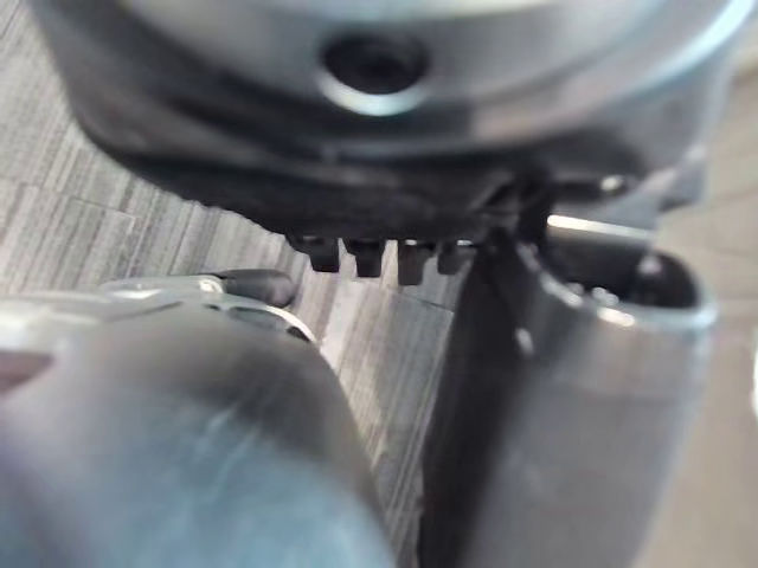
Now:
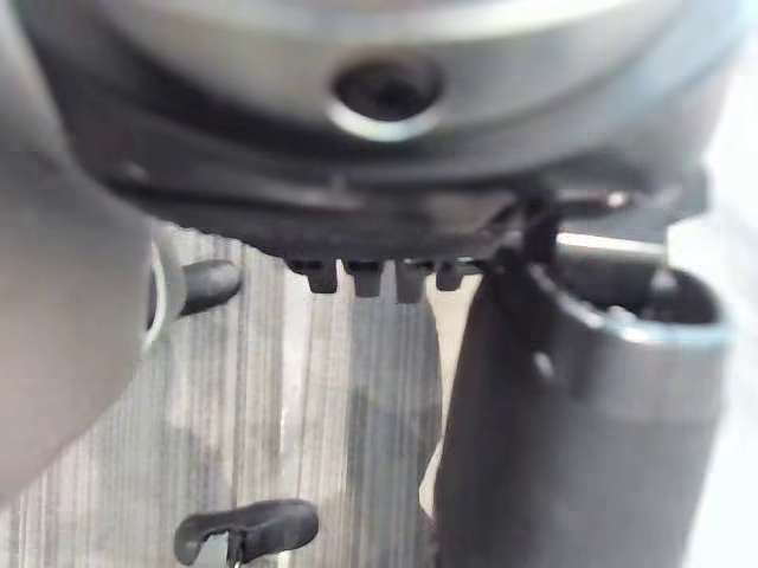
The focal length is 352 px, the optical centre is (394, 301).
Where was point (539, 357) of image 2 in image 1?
on the gripper
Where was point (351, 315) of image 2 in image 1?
[377, 361]
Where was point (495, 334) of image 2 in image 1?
on the gripper
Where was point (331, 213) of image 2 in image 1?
on the gripper
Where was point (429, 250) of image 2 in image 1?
on the gripper
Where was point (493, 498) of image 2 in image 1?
on the gripper
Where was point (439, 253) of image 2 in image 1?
on the gripper
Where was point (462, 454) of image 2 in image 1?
on the gripper
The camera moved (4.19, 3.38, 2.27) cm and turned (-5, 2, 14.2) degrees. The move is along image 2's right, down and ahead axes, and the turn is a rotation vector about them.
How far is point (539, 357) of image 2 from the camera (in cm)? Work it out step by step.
Match in image 1: it moves with the camera, so can't triangulate
Depth by eye ~ 5.2 cm
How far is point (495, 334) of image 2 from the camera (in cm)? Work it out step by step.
Match in image 1: it moves with the camera, so can't triangulate
Depth by eye ~ 6.0 cm
